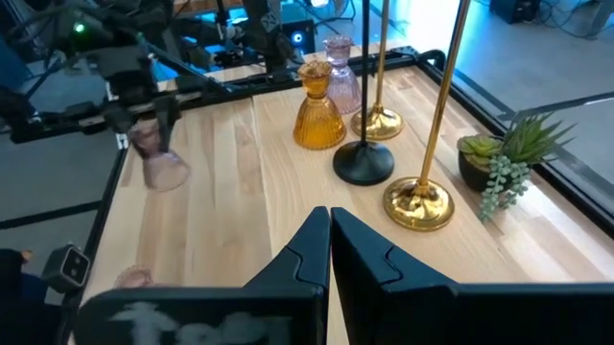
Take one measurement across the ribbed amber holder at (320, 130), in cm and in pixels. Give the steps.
Physical span ≈ 10.2 cm
Edge pixels: (319, 61), (319, 149)
Span in pixels = 149 − 61 = 88 px
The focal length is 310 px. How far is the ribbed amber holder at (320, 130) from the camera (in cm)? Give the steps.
Depth = focal length × physical span / span in pixels = 310 × 10.2 / 88 = 35.9 cm
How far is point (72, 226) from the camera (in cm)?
160.4
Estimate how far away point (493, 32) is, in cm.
289.6
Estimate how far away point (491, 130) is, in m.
0.600
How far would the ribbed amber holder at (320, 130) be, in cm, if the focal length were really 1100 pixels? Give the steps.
Depth = focal length × physical span / span in pixels = 1100 × 10.2 / 88 = 127.5 cm
